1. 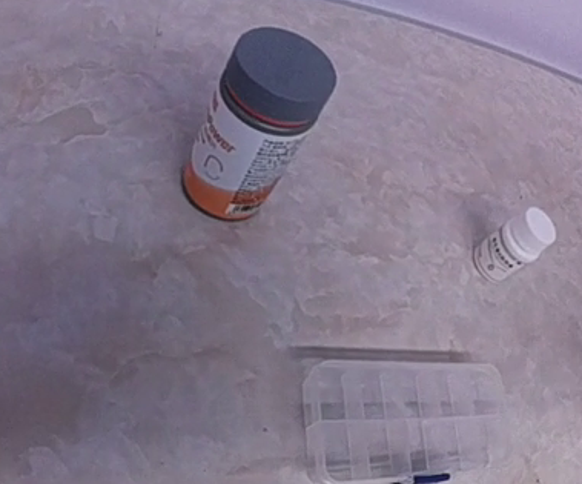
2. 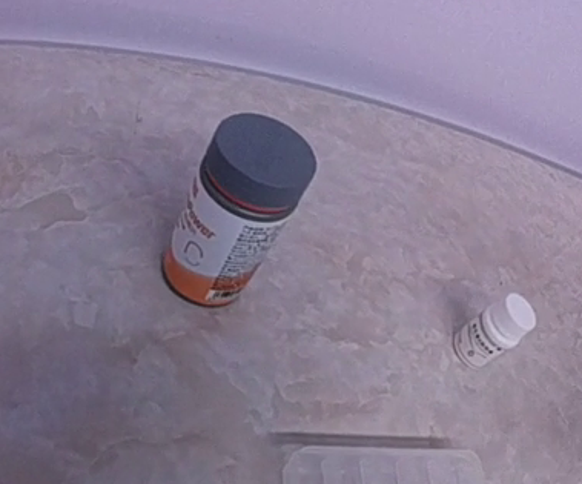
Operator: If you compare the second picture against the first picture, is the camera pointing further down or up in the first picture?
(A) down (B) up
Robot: A
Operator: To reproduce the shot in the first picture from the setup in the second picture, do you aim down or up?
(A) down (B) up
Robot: A
